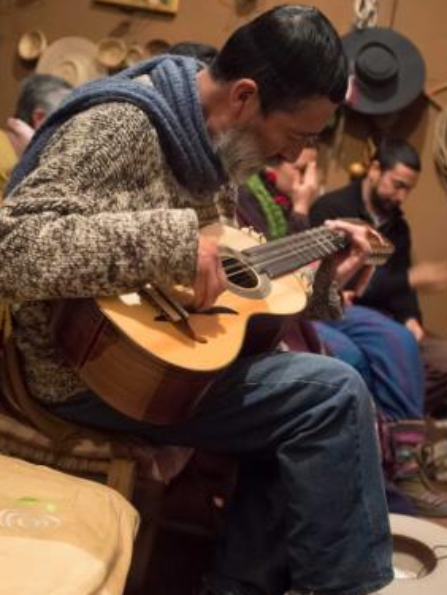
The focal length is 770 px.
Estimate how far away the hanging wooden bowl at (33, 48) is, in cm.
412.1
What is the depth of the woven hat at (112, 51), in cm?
402.7
